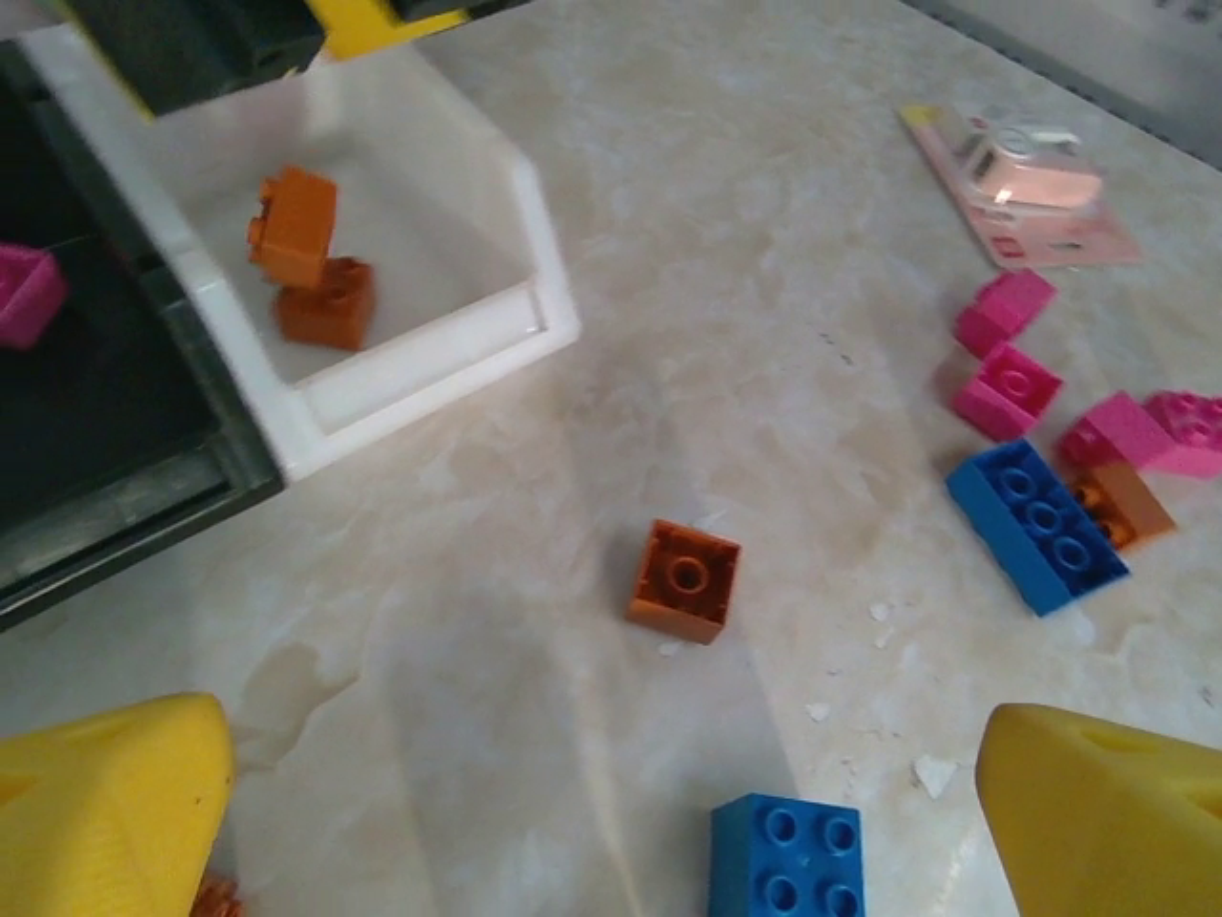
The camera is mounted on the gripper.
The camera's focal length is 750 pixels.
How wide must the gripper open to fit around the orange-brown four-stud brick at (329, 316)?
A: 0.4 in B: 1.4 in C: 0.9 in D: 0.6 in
B
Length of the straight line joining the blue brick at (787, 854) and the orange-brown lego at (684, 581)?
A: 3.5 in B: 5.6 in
A
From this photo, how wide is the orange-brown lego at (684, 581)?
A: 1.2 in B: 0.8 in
A
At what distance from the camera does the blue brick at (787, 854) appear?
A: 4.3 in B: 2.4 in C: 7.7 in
C
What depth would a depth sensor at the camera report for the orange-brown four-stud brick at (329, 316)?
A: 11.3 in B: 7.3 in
A
